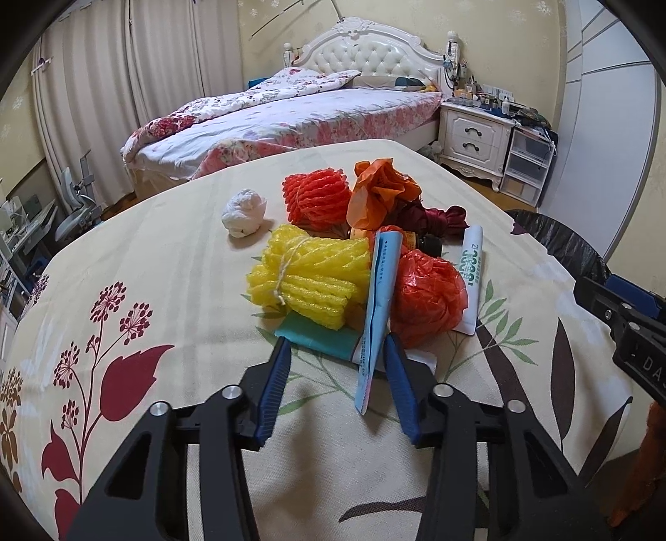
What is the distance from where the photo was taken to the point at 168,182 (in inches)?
30.06

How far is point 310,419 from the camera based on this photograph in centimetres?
11.8

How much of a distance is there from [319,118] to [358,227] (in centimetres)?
73.9

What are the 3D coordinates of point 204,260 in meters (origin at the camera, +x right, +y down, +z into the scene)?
(-0.121, -0.018, 0.211)

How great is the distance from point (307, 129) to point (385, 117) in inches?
19.47

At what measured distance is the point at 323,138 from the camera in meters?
0.753

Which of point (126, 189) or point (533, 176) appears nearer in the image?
point (533, 176)

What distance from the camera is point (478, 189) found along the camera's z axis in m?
1.550

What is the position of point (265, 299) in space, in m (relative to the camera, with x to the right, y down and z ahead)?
(-0.043, 0.012, 0.148)

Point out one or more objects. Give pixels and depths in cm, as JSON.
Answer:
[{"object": "long light-blue paper packet", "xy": [376, 308], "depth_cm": 11.8}]

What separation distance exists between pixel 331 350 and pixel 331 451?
5.6cm

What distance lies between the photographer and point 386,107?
97.3cm

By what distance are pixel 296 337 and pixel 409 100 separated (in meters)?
1.492

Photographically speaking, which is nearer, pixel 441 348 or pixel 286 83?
pixel 441 348

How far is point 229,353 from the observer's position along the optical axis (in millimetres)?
146

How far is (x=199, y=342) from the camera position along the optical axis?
0.152 metres

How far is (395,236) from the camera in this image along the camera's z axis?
12.2cm

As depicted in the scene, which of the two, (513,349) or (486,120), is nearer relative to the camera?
(513,349)
